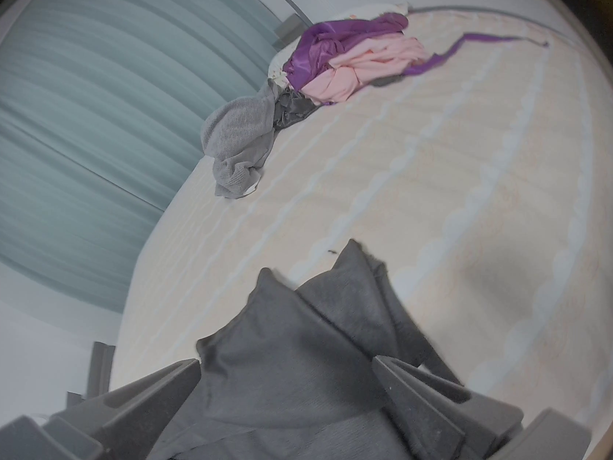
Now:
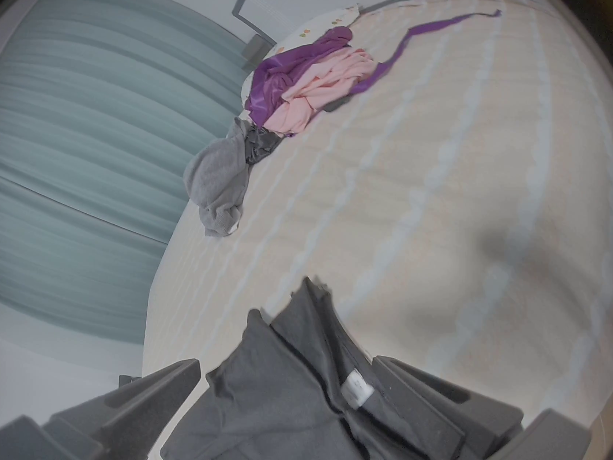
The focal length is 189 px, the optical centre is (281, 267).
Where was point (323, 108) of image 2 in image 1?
[371, 83]
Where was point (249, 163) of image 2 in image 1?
[276, 127]
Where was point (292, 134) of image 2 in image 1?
[332, 102]
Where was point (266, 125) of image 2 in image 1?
[304, 89]
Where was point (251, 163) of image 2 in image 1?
[279, 127]
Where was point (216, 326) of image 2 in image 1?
[215, 296]
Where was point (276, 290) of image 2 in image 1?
[306, 256]
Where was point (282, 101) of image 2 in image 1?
[328, 66]
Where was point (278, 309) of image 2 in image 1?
[308, 277]
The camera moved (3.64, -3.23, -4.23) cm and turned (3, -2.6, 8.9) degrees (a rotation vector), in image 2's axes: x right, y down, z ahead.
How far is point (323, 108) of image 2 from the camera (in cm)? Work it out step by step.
In image 1: (371, 83)
Lens distortion: too large to triangulate
Depth by eye: about 26.3 cm
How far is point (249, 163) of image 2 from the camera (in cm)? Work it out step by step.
In image 1: (276, 127)
Lens distortion: too large to triangulate
Depth by eye: about 41.4 cm
